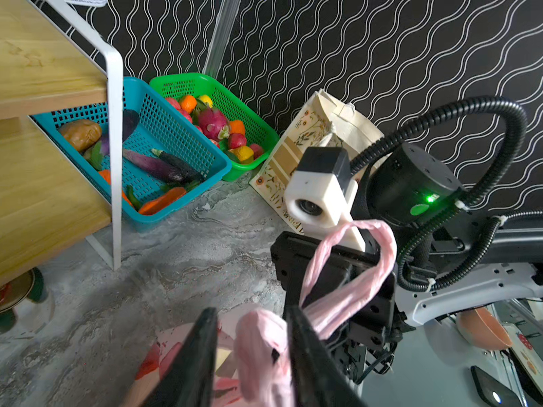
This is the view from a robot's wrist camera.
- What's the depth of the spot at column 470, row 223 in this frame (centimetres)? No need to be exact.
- About 29 cm from the camera.
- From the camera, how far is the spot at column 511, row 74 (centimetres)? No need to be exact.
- It's roughly 47 cm from the lens.
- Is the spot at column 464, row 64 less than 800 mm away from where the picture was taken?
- yep
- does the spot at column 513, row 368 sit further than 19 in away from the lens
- yep
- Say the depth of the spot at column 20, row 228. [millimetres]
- Roughly 221 mm.
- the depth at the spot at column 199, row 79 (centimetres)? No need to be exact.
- It's about 73 cm away.
